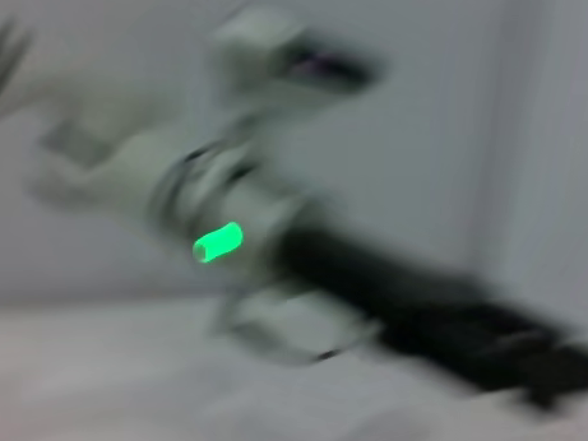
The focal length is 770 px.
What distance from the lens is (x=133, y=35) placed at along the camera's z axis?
27.25 inches

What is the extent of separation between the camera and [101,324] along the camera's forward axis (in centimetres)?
75.7

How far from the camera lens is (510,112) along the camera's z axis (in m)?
0.831

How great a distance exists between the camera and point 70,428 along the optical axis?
1.894 ft

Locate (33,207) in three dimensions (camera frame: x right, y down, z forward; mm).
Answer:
(-243, -13, 718)

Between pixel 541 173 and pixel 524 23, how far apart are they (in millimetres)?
155

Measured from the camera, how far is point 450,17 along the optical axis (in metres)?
0.785

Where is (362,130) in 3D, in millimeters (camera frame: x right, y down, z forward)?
(71, -93, 795)

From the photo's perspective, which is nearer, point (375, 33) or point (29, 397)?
point (29, 397)

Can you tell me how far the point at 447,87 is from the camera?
0.810 metres

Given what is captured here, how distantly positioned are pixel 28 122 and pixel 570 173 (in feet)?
1.692

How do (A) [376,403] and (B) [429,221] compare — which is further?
(B) [429,221]

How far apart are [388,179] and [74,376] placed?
0.375 meters

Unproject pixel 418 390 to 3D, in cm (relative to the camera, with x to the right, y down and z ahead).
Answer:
(10.5, 14.3, 66.0)

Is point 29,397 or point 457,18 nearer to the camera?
point 29,397

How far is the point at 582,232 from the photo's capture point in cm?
75.6

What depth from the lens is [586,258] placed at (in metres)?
0.755

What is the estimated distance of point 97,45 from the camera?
68.5 cm

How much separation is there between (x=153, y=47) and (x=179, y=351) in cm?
27.9

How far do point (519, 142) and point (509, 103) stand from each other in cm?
4.2

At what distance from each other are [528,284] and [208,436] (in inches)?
16.32
